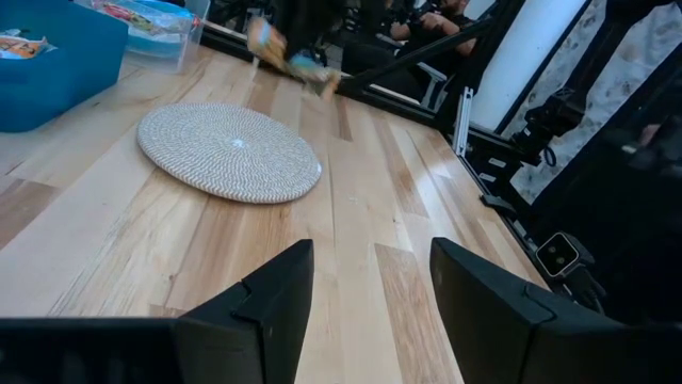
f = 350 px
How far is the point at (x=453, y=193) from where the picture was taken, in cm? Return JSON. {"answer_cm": 52.8}
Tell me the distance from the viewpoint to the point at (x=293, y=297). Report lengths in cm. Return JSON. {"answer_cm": 7.9}
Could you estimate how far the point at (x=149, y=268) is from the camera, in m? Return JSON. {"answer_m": 0.232}
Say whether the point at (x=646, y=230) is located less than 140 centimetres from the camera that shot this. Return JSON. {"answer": false}
